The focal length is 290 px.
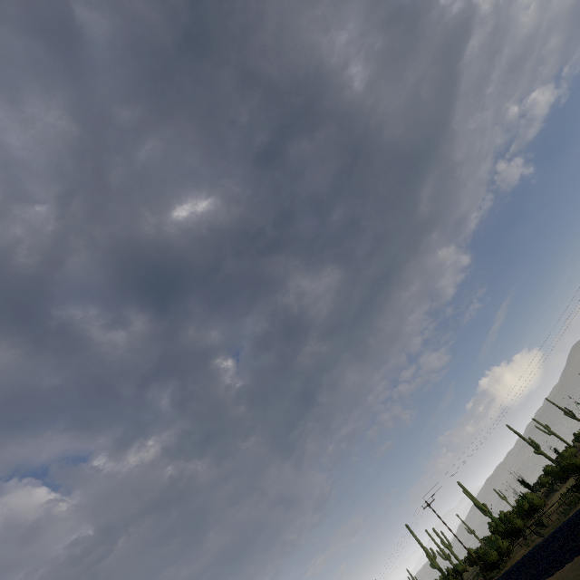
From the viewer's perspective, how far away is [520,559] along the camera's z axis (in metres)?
25.1

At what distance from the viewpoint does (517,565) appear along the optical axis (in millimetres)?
24484

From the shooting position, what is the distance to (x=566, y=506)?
25.0 m

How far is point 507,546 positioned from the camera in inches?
1161

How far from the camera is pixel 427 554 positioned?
2159 inches

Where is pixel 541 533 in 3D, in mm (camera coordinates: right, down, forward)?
(21178, 20491, 24422)

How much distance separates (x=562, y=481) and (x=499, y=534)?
12.1m

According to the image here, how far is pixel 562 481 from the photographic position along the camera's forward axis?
35.5 m

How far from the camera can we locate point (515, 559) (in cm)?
2725

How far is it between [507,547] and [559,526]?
10.8 meters

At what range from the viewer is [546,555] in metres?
19.4

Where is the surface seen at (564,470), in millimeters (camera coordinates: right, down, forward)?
(33884, 22346, 35844)

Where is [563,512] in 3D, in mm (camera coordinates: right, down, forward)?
(22215, 18089, 23578)

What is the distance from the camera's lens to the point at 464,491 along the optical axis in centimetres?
4884
